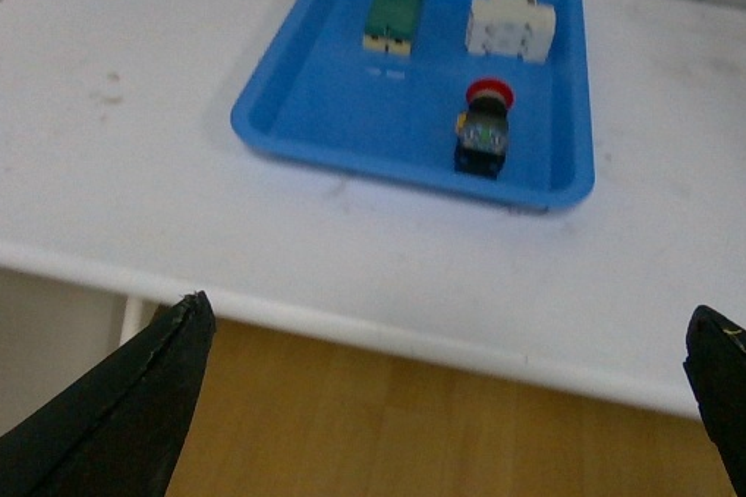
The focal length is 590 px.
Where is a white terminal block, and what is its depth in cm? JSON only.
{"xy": [510, 25], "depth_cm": 51.7}
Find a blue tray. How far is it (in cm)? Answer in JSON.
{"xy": [324, 101], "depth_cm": 47.9}
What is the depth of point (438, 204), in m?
0.416
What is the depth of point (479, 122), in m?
0.430
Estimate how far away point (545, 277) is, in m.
0.383
